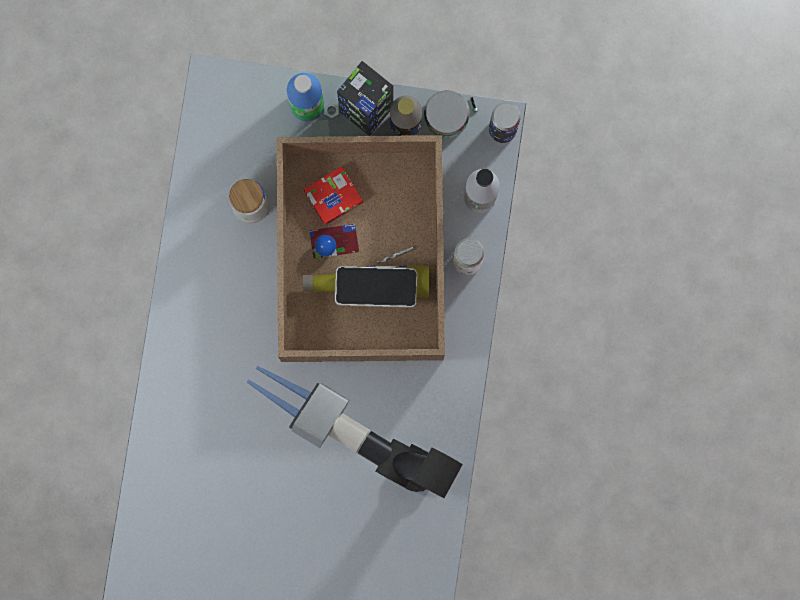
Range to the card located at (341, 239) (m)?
4.24 m.
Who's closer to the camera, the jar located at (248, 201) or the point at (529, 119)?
The jar located at (248, 201).
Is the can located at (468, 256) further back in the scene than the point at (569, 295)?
No.
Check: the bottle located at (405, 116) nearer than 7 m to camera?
Yes.
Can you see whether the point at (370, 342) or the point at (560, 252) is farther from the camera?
The point at (560, 252).
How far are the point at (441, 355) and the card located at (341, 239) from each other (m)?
0.31 m.
